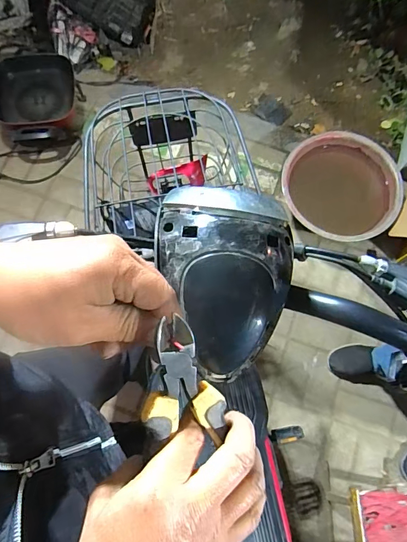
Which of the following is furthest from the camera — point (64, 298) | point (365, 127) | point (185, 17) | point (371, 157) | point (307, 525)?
point (185, 17)

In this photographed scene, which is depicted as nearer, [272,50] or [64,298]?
[64,298]

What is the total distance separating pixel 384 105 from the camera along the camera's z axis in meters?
1.496

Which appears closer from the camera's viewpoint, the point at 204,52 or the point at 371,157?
the point at 371,157

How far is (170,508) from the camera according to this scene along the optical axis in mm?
206

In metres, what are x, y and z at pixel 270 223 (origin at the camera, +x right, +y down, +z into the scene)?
(0.050, -0.035, 0.288)

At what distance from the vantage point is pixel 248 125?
148.9 centimetres

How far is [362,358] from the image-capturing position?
3.830 ft

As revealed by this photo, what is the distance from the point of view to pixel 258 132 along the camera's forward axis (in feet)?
4.856

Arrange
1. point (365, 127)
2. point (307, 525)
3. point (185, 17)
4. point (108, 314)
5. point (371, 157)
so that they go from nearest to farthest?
point (108, 314) → point (307, 525) → point (371, 157) → point (365, 127) → point (185, 17)

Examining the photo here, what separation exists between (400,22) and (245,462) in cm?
179.8

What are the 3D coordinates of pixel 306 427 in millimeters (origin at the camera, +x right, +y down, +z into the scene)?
(315, 484, 1163)

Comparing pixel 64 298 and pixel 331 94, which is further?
pixel 331 94

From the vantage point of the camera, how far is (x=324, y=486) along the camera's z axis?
1.099 metres

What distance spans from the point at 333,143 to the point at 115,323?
1.316 m

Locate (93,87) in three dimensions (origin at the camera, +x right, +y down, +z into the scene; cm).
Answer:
(-42.7, -71.2, 154.6)

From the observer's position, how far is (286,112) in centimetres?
151.1

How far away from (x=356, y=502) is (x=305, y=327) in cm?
53.2

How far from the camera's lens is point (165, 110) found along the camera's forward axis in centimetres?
74.2

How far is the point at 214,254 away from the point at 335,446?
1.111 m

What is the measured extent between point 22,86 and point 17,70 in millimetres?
60

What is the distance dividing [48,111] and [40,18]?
1.835ft

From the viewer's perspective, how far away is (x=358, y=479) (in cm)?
109.7
